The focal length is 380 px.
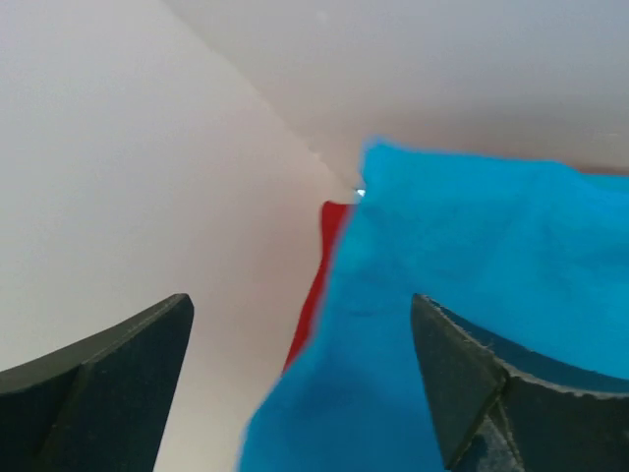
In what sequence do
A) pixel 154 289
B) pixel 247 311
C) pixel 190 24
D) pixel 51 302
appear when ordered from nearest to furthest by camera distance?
pixel 51 302, pixel 190 24, pixel 154 289, pixel 247 311

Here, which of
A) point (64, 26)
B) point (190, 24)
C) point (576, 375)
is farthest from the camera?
point (190, 24)

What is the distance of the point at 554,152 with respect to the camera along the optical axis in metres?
0.22

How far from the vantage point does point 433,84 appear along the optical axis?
0.671 feet

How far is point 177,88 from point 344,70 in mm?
111

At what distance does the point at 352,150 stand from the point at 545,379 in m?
0.28

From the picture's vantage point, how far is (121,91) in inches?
8.74

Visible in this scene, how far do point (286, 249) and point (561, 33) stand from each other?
266 millimetres

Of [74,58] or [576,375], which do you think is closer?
[576,375]

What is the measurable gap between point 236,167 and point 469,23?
19.3cm

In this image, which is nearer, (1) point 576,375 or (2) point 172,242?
(1) point 576,375

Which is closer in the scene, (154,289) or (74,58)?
(74,58)

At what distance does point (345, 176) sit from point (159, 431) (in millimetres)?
316

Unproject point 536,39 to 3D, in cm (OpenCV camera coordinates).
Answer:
(8.7, -8.1, 15.4)

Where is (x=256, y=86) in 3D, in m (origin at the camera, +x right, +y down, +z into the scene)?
(-0.049, -0.115, 0.286)

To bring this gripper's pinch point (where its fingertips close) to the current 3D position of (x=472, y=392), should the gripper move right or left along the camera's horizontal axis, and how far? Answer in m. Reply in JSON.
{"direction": "right", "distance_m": 0.044}

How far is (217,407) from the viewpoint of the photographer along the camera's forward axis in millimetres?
332

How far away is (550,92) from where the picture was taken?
0.18 m

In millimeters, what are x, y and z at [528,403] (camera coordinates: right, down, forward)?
(37, 29, 67)

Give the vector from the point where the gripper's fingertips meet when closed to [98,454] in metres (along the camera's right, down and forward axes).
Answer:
(-0.041, 0.023, -0.064)

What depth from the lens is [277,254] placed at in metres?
0.35

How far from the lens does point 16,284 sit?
0.20 meters

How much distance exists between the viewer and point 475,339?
0.10 meters

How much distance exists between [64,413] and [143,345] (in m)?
0.03

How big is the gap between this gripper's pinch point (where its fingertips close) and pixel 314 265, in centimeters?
25.3

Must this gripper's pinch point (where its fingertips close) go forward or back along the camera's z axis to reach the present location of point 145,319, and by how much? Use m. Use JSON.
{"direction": "back", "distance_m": 0.036}

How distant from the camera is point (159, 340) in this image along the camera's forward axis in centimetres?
11.6
